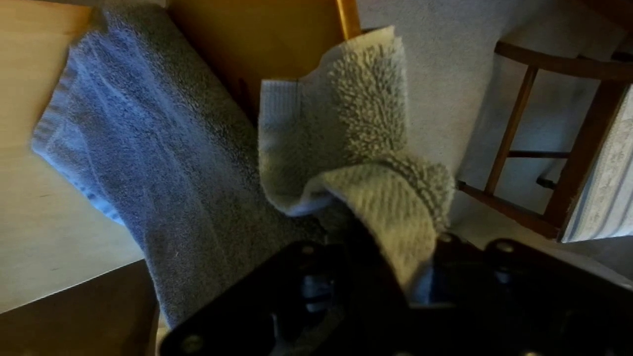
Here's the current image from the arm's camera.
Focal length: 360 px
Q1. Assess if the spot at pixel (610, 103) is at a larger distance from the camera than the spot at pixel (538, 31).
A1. no

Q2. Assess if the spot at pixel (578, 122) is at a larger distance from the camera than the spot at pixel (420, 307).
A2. yes

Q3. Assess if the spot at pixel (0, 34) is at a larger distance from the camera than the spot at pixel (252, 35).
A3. yes

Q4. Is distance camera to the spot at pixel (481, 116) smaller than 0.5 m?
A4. no

